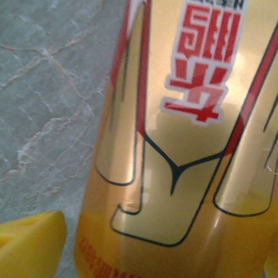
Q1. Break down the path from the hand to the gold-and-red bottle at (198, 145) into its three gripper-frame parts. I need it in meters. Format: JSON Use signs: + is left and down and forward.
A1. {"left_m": -0.009, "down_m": -0.046, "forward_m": -0.019}

